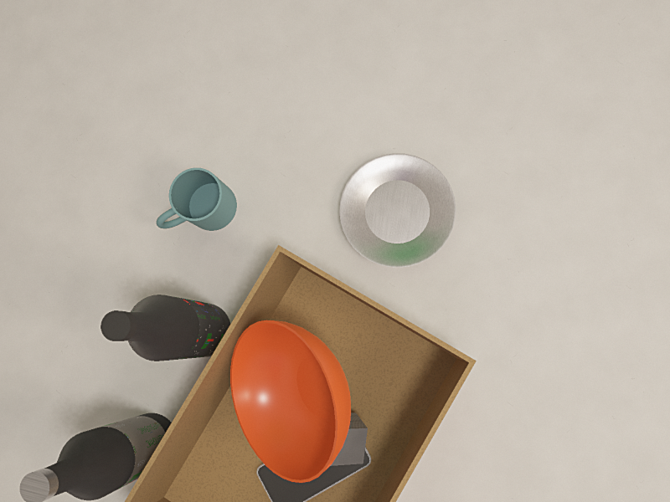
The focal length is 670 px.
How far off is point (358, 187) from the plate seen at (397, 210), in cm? 6.4
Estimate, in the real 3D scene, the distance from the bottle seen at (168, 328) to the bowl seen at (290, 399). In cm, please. 18.8
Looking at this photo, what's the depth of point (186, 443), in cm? 86.5
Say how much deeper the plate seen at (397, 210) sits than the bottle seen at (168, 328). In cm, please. 20.9
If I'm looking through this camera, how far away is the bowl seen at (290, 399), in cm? 82.8
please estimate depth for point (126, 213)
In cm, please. 98.1
